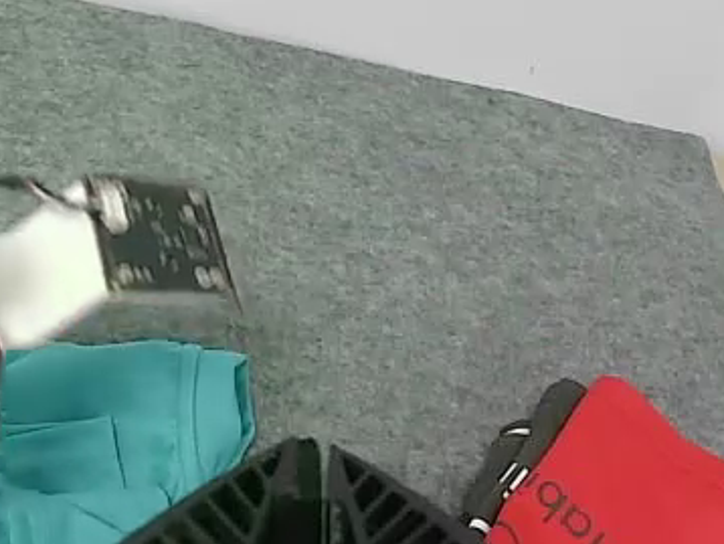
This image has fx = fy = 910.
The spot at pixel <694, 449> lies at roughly 17 in from the camera.
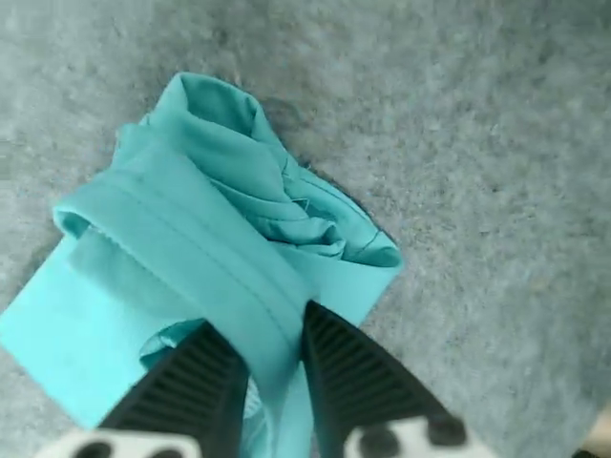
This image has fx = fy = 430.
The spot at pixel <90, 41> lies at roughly 7 in from the camera.
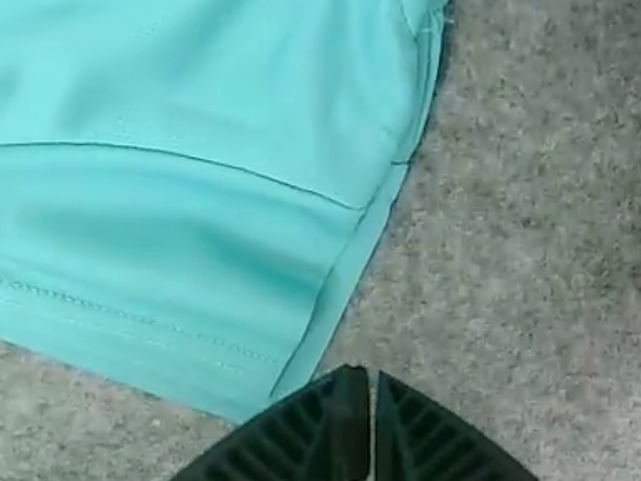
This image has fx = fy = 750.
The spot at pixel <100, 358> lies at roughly 10 in from the camera.
